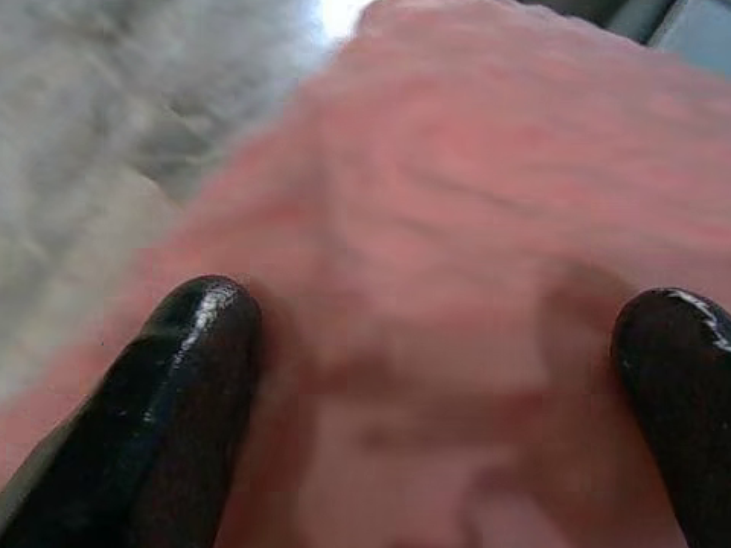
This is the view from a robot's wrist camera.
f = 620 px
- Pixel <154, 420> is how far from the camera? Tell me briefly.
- 66 millimeters.
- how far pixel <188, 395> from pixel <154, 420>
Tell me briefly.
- Straight line: 6 millimeters.
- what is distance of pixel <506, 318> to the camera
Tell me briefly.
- Approximately 110 millimeters.
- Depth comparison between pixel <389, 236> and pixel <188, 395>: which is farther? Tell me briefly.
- Pixel <389, 236> is the farther one.
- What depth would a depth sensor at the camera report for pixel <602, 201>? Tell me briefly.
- I'd estimate 135 millimeters.
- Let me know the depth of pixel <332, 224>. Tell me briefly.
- 121 millimeters from the camera.
